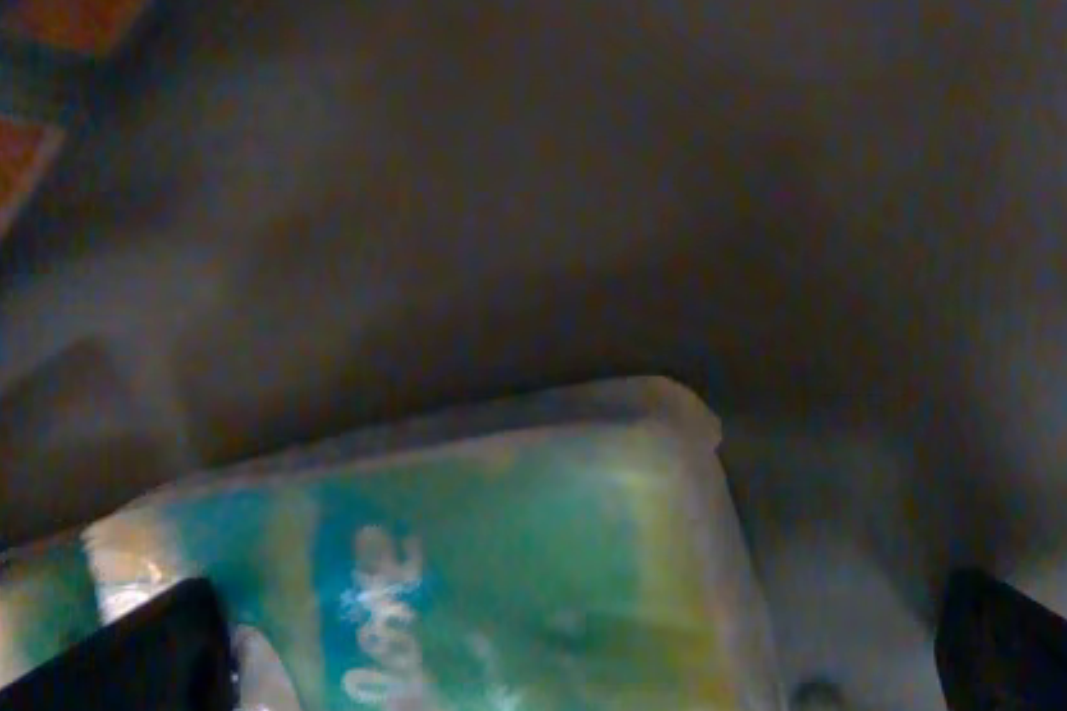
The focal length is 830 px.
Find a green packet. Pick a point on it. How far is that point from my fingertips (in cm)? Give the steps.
Where the fingertips would meet: pixel (581, 620), depth ≈ 9.5 cm
Green packet: pixel (487, 589), depth ≈ 8.9 cm
Forward = object depth − fingertip depth = 8.9 − 9.5 = -0.6 cm
Right of the fingertips ≈ -1.0 cm
Down from the fingertips ≈ -0.6 cm
Straight-line distance = √(forward² + right² + down²) = √((-0.6)² + (-1.0)² + (-0.6)²) = 1.3 cm
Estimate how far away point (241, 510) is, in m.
0.092
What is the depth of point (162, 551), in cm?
9.5
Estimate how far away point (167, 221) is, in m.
0.108
